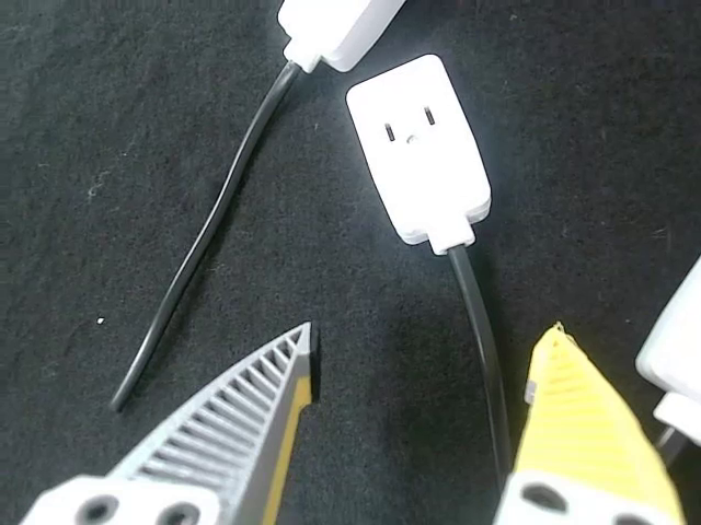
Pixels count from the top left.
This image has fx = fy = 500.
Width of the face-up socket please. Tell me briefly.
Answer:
Looks like 3.0 centimetres.
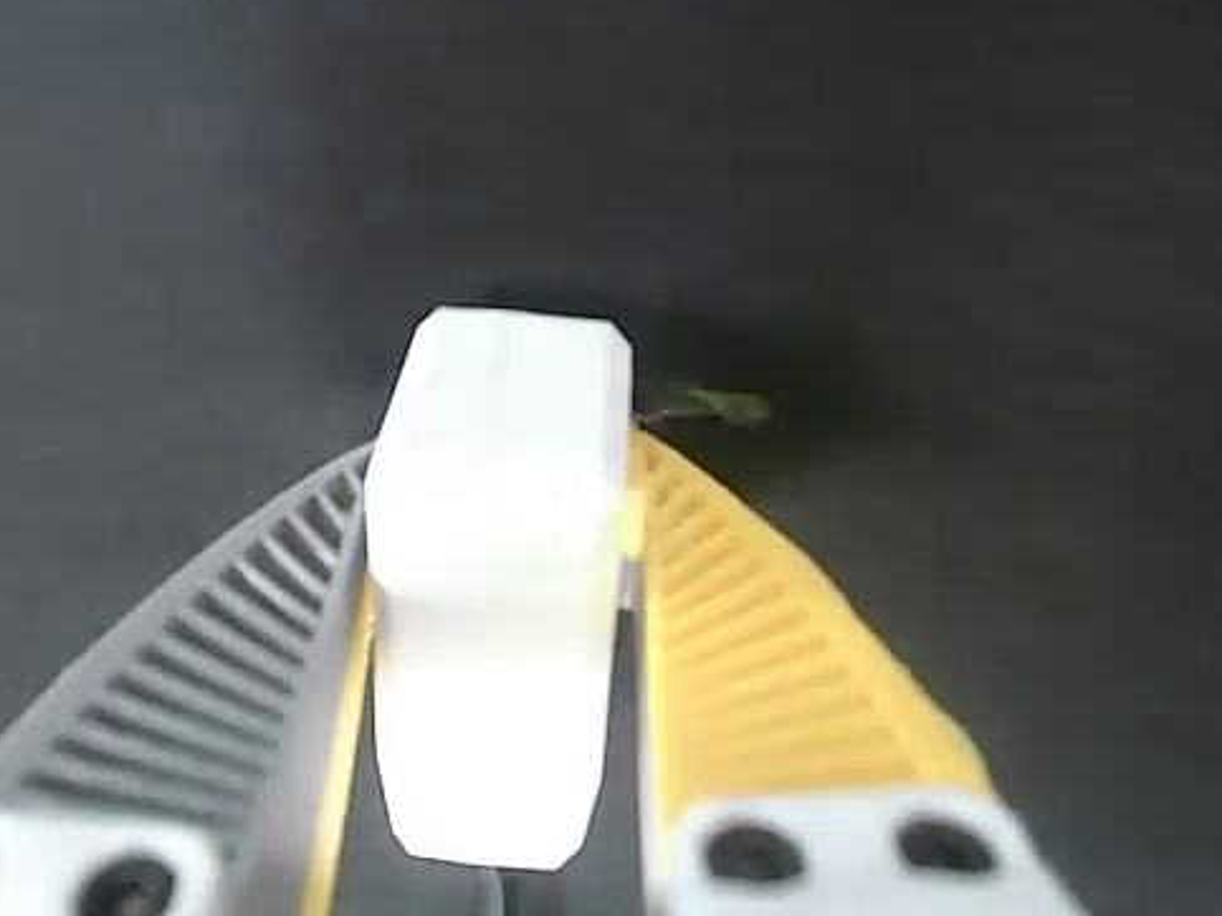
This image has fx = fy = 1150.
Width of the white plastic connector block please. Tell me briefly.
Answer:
Looks like 2.2 centimetres.
